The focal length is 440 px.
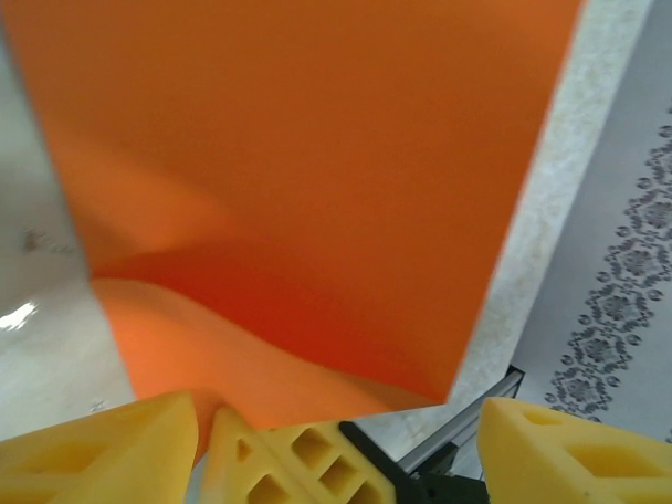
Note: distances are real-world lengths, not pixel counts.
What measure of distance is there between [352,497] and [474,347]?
11.53 inches

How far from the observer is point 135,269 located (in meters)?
0.11

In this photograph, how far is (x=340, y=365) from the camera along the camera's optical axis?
92 millimetres

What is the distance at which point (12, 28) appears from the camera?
82mm

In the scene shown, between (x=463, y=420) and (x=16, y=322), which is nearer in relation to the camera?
(x=16, y=322)

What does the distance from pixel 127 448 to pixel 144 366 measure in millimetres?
63

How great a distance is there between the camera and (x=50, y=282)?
104mm

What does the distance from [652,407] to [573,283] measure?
16.9cm

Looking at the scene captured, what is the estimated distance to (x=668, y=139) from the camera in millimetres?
490

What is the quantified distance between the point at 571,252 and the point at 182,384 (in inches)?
21.90

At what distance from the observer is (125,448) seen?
0.07 m

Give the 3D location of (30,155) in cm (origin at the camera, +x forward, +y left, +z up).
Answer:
(9.2, 6.5, 2.1)

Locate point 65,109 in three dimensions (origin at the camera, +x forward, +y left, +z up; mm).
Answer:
(90, 56, 30)

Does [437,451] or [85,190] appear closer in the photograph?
[85,190]

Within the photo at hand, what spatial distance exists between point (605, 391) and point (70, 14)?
25.46 inches

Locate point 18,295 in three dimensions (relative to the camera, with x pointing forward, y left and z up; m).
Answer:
(0.100, 0.074, -0.010)

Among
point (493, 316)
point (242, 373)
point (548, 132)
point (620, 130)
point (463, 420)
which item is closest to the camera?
point (242, 373)

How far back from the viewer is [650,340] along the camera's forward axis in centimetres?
51.3

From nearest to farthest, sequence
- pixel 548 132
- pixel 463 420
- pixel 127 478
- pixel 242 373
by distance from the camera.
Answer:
pixel 127 478 < pixel 242 373 < pixel 548 132 < pixel 463 420

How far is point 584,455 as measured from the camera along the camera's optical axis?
0.231 ft

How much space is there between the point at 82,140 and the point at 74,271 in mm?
34

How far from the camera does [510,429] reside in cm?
7.7

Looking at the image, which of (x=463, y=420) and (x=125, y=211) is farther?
(x=463, y=420)
